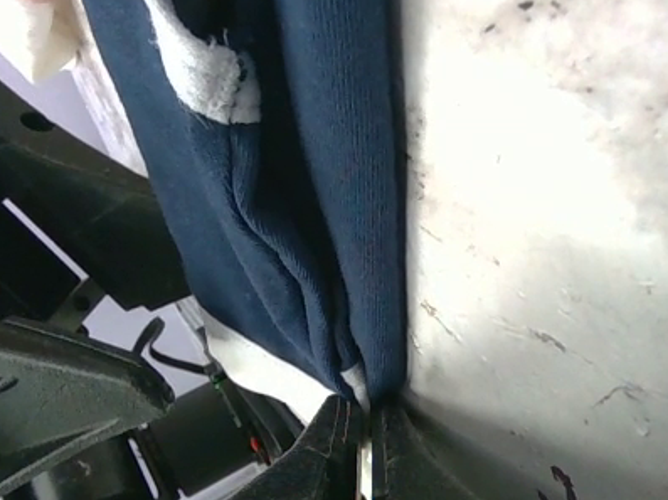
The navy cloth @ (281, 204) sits 6 cm from the gripper's fingertips.
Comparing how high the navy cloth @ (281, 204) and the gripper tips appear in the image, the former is higher.
